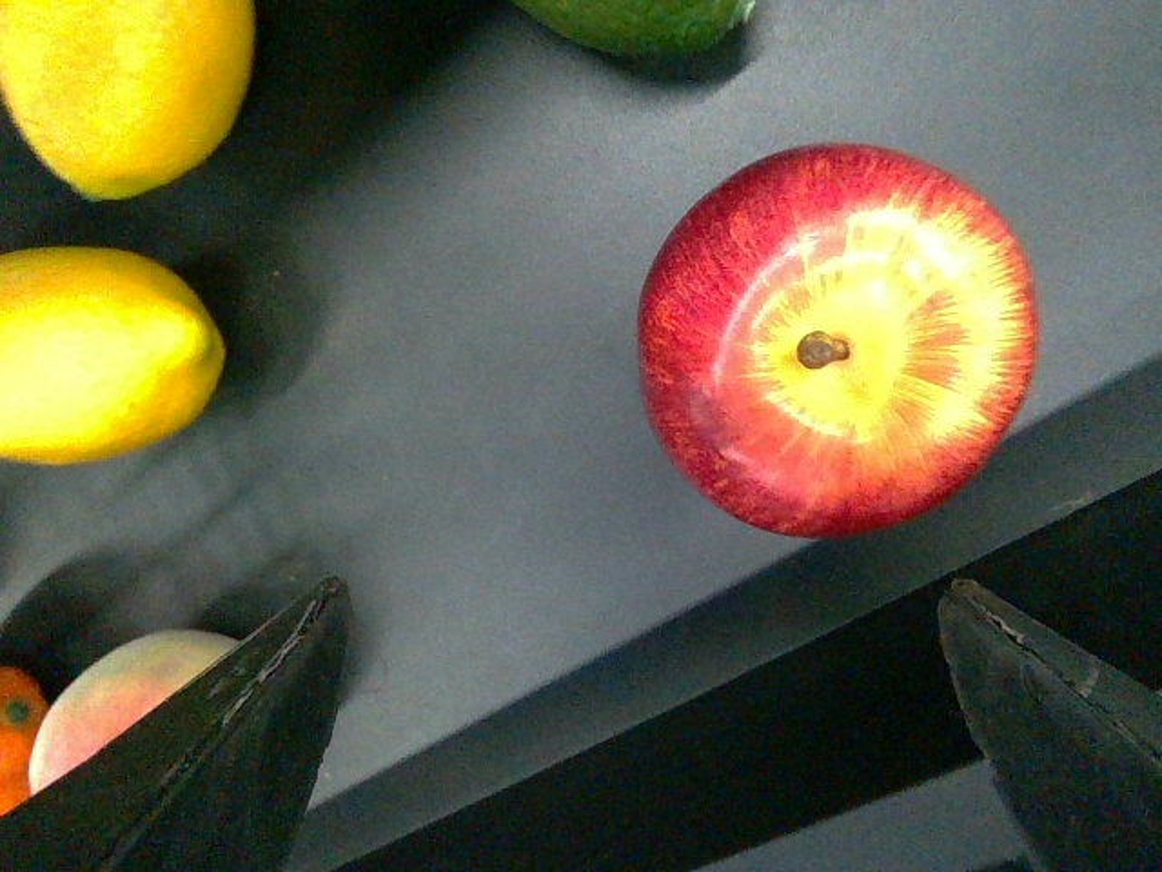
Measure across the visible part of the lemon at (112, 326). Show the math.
Physical size: about 6.0 cm
Edges: (112, 249), (112, 455)
Apparent size = 455 - 249 = 206 px
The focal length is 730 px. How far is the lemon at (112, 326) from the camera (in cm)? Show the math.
Depth = focal length * physical size / apparent size = 730 * 6.0 / 206 = 21.3 cm
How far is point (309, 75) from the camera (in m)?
0.217
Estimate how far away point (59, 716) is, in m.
0.234
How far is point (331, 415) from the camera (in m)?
0.248
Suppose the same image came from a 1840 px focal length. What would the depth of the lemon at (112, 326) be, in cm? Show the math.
Depth = focal length * physical size / apparent size = 1840 * 6.0 / 206 = 53.6 cm
